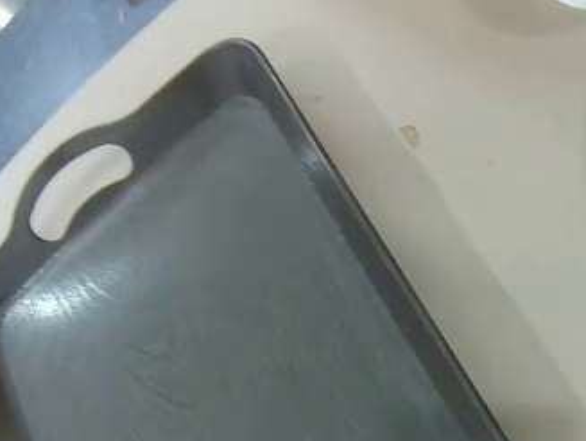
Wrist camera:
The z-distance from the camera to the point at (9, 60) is 202.3 centimetres.
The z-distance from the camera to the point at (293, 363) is 31.3 centimetres.
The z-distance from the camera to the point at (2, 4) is 215.2 centimetres.
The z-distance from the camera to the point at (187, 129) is 37.6 centimetres.
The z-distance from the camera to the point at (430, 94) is 31.7 centimetres.
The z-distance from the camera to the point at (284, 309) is 32.2 centimetres.
